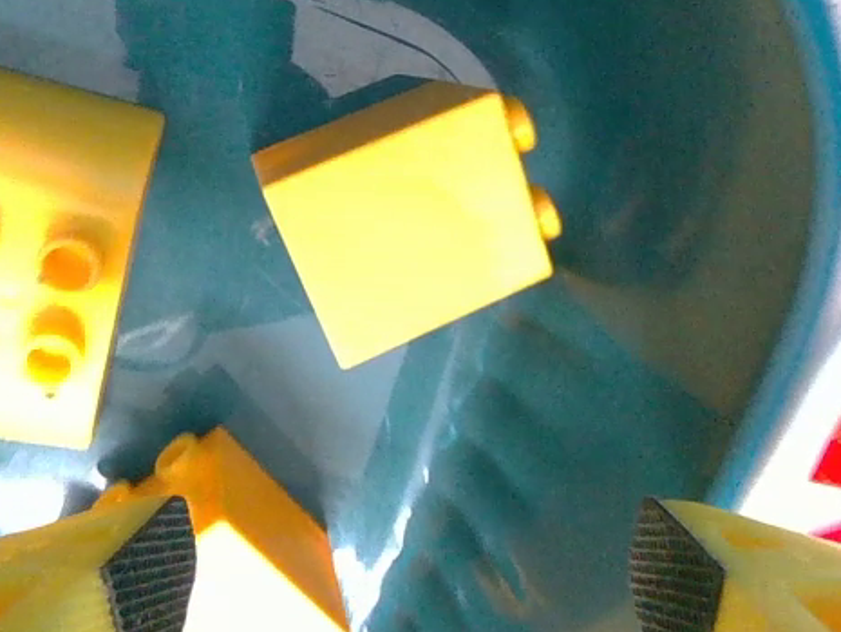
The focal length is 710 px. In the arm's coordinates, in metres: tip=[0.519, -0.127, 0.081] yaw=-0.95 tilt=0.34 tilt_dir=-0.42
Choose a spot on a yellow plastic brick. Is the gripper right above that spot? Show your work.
Yellow plastic brick: pixel (28, 172)
Going straight down, the gripper lands at: (330, 360)
Error right in the picture ≈ -0.049 m
Error up in the picture ≈ 0.044 m
Picture right, in the arm's axes = (cos(yaw), sin(yaw)) = (cos(-0.95), sin(-0.95)) = (0.582, -0.813)
Picture up, in the arm's axes = (-sin(yaw), cos(yaw)) = (0.813, 0.582)
Move = error right · picture right + error up · picture up = -0.049 · (0.582, -0.813) + 0.044 · (0.813, 0.582) = (0.007, 0.065) m
New position = tip + move = (0.519, -0.127) + (0.007, 0.065) = (0.526, -0.062) m
Distance to move = √(0.007² + 0.065²) = 0.065 m
Lined up (within 0.02 m)? 0.065 ≥ 0.02, so no
